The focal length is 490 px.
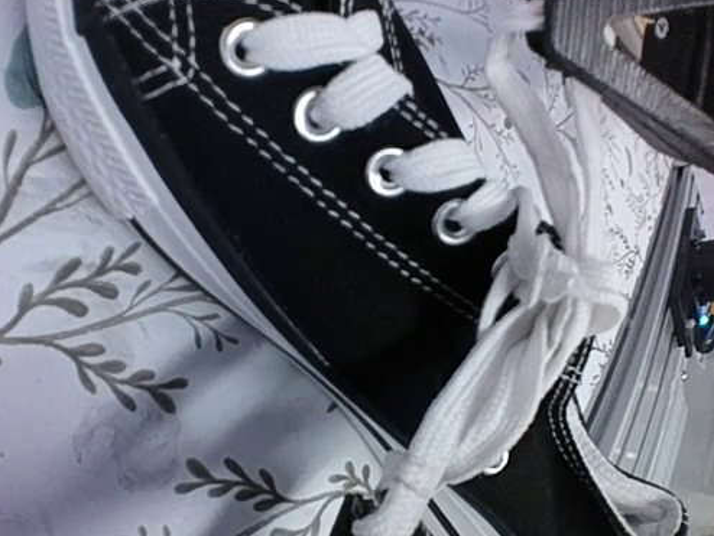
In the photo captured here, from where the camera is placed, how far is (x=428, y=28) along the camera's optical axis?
174 millimetres

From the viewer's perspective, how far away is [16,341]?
76 millimetres

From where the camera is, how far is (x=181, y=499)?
9.2 centimetres

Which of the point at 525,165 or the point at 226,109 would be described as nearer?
the point at 226,109

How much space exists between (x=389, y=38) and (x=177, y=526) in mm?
120

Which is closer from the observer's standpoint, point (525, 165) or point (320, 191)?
point (320, 191)

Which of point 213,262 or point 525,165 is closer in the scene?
point 213,262

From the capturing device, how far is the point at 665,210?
0.39 m

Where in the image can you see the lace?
(496,372)

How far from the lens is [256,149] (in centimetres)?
7.8

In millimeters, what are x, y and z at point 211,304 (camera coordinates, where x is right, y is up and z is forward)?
(-32, -8, 104)

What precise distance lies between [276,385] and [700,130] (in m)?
0.12

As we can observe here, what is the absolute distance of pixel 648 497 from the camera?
0.397 ft

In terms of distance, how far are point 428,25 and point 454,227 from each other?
0.386 ft

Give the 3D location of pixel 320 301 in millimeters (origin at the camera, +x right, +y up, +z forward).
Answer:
(-7, -6, 88)

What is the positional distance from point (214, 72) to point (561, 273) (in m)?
0.07

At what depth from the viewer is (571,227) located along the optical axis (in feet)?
0.29

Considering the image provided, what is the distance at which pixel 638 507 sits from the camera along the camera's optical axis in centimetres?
12.1
